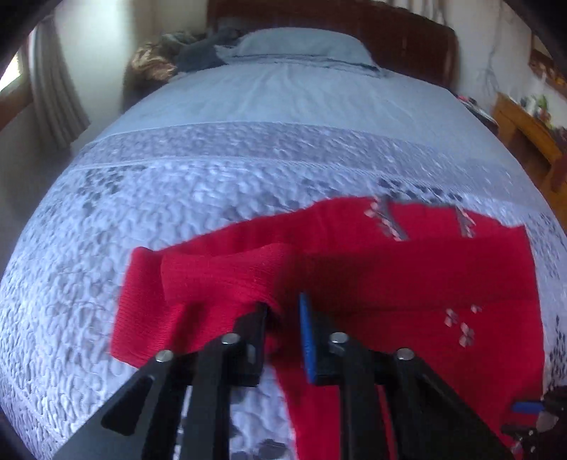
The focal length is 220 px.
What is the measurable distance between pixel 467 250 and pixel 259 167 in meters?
0.351

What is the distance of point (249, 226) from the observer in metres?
0.254

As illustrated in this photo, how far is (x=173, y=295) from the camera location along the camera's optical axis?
155 millimetres

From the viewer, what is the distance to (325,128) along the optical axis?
1.400 ft

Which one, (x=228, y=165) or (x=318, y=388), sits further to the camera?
(x=228, y=165)

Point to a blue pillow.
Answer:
(301, 42)

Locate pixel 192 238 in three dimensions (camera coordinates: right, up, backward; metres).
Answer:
(-0.107, 0.002, -0.243)

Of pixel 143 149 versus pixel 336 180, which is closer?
pixel 336 180

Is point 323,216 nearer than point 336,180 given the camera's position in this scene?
Yes

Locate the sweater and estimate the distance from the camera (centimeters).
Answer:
(389, 268), 22.6 centimeters

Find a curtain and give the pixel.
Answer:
[53, 88]

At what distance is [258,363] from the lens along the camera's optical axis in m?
0.071

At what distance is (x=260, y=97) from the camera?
0.526m

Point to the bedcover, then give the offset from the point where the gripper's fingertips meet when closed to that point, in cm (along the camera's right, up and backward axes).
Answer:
(212,177), offset (-10.7, 13.2, -18.3)

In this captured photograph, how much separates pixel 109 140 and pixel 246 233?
0.533m

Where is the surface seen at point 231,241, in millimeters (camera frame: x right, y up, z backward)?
(-57, -1, -237)

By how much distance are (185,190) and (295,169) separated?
17.4cm

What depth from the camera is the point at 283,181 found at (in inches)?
12.48

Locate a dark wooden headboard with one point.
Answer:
(406, 32)

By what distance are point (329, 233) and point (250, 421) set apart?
0.722ft

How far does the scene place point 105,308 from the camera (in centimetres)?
17.9

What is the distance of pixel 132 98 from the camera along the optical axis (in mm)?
1001
